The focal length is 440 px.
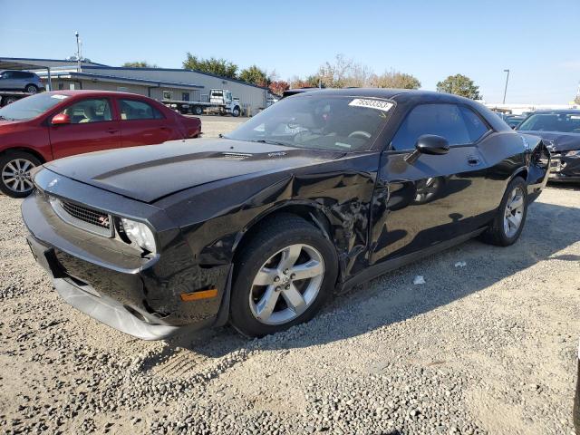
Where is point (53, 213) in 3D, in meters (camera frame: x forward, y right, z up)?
(2.57, -1.39, 0.02)

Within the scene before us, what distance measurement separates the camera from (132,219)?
2029 millimetres

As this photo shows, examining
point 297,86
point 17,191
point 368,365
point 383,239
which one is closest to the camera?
point 368,365

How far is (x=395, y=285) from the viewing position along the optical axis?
11.5 ft

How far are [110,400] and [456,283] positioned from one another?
2748 mm

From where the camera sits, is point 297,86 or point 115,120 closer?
point 115,120

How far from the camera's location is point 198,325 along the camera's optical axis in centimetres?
225

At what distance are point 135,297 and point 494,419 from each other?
5.86 feet

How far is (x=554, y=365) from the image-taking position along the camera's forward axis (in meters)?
2.52

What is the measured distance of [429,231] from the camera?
3.42 meters

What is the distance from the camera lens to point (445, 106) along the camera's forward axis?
12.7ft

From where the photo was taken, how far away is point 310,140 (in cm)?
332

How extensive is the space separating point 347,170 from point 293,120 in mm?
1067

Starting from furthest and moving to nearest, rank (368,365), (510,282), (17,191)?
(17,191), (510,282), (368,365)

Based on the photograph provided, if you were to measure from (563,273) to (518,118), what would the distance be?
59.1 ft

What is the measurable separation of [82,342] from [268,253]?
123cm

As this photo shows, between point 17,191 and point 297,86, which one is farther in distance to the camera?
point 297,86

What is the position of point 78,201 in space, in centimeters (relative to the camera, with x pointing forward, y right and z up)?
(228, -111, 8)

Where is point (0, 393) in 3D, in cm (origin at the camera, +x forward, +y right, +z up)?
(210, -139, -85)

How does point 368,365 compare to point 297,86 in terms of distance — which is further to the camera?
point 297,86

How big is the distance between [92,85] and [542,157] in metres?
40.9

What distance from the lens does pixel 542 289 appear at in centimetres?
360

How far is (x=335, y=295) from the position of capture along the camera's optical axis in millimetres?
3256
